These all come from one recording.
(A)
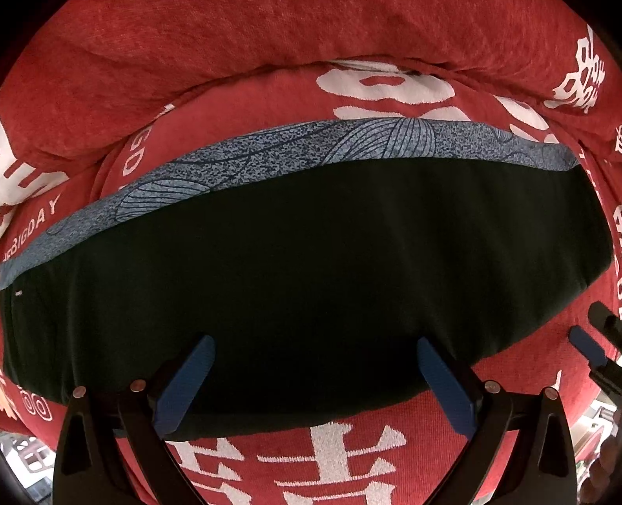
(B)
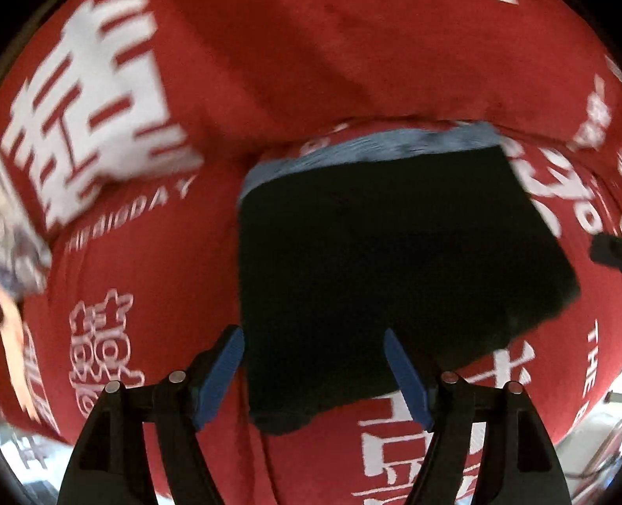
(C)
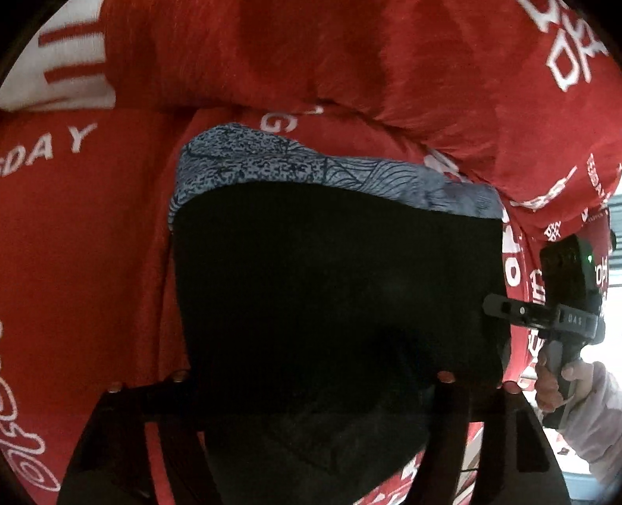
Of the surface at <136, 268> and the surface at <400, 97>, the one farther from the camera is the surface at <400, 97>.
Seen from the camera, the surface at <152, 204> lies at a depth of 14.9 cm.
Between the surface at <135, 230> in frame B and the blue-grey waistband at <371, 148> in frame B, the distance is 29.4 cm.
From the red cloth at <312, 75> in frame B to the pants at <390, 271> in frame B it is 20.0 cm.
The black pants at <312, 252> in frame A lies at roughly 13.0 cm from the camera.
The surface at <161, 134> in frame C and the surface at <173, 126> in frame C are 1.5 cm apart.
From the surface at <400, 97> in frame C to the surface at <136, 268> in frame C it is 25.3 cm.
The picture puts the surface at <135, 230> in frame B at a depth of 25.7 cm.
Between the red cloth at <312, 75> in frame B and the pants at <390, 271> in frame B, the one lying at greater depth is the red cloth.
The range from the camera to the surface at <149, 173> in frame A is 13.3 cm.
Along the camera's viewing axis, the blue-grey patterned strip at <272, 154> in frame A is 13.5 cm out.
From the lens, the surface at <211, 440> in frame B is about 17.5 cm away.
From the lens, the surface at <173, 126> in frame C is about 16.7 cm away.
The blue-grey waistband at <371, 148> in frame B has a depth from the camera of 17.2 cm.
